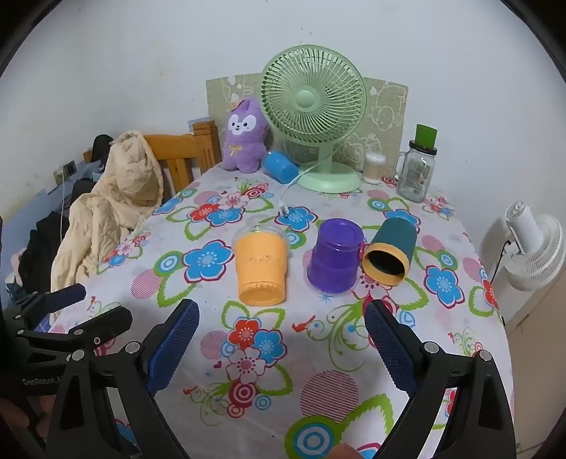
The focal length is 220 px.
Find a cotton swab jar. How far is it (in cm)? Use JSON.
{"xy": [374, 161], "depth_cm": 49.1}
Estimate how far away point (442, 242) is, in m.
0.340
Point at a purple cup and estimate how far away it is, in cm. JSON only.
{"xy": [335, 260], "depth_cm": 23.8}
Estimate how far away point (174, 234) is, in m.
0.375
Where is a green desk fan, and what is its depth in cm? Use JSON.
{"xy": [313, 91], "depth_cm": 31.8}
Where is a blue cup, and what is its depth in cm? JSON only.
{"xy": [279, 168], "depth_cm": 49.7}
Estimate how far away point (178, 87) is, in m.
0.553
